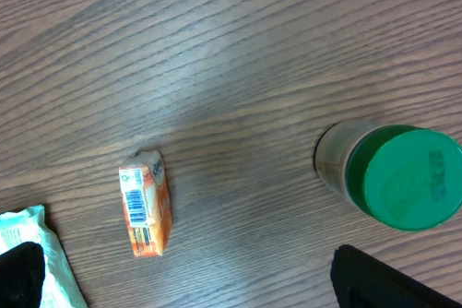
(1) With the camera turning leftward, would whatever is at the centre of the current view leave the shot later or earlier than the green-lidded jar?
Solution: later
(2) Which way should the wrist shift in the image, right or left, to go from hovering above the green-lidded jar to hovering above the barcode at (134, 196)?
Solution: left
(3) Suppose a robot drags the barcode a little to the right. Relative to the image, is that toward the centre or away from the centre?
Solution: toward the centre
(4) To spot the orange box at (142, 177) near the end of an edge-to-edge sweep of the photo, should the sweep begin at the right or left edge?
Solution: right
